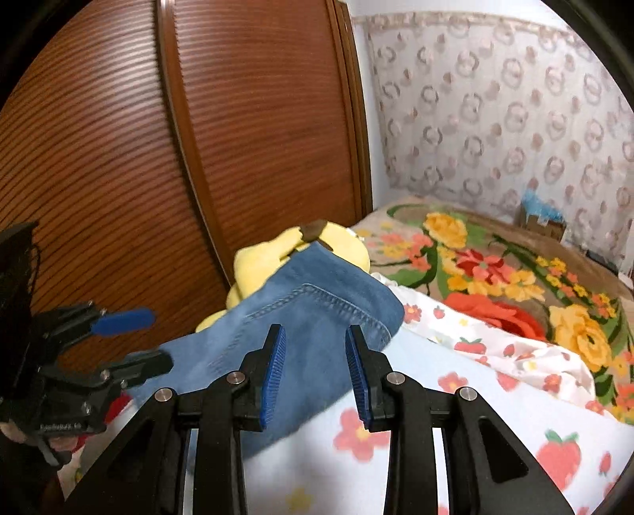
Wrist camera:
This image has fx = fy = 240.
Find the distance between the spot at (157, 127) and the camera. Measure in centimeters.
52.0 centimetres
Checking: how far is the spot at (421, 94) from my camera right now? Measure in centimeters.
126.8 centimetres
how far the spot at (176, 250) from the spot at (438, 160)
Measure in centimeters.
169.8 centimetres
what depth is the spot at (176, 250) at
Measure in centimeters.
69.8 centimetres
